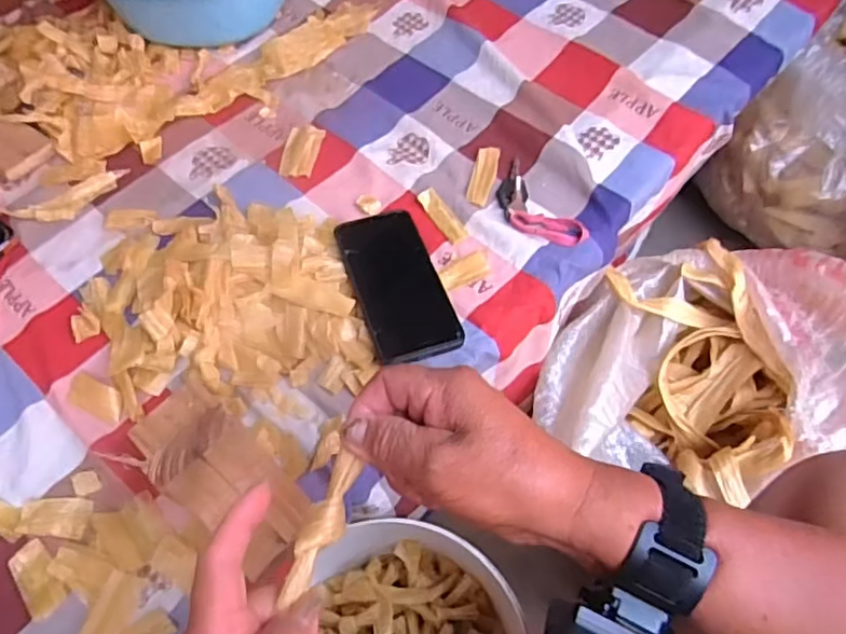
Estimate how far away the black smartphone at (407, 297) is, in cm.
60.1
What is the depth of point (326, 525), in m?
0.331
